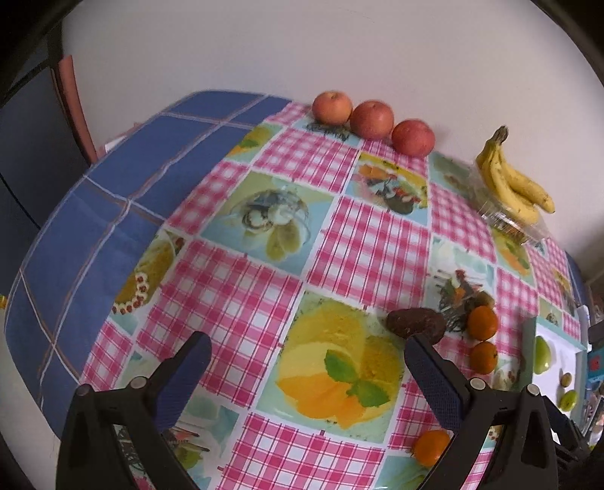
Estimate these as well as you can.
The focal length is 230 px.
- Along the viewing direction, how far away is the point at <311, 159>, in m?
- Approximately 0.300m
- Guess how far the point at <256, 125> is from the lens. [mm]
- Approximately 345mm
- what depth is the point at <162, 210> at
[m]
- Approximately 0.238m
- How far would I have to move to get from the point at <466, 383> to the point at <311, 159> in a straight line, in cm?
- Approximately 31.0cm
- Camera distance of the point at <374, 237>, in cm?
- Approximately 25.1cm
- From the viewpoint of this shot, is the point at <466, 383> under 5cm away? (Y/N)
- N
